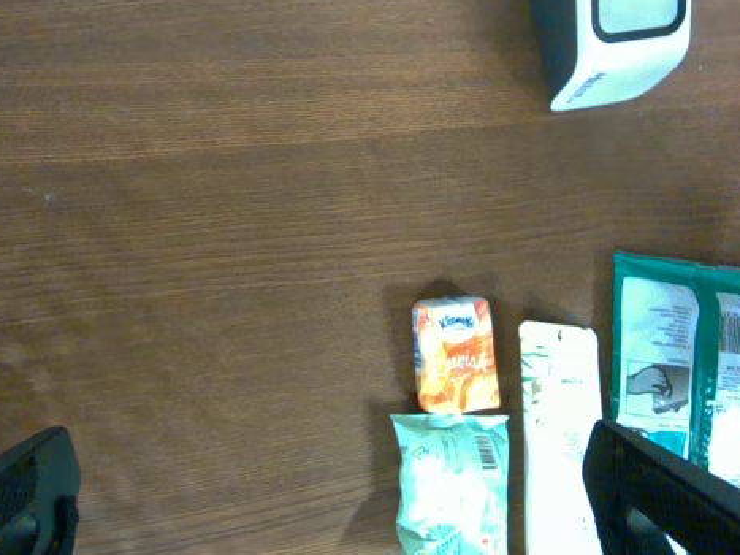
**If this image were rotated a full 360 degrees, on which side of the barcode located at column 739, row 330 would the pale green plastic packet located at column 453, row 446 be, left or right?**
left

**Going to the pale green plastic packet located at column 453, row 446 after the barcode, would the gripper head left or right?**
left

